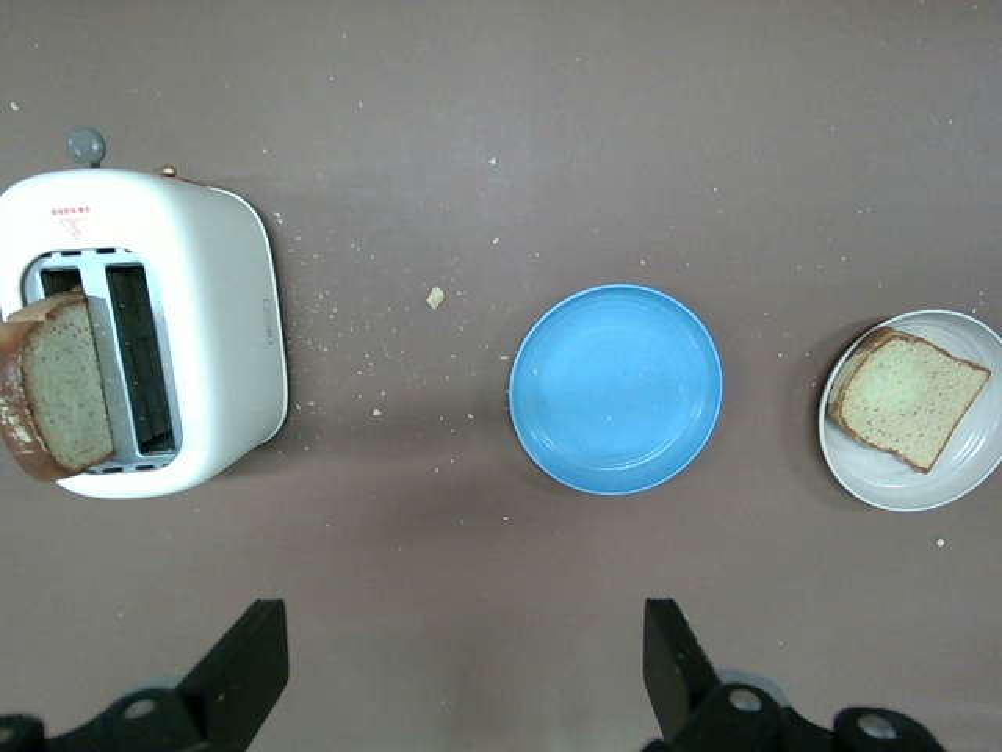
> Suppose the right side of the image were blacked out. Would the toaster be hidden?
no
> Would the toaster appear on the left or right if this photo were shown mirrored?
right
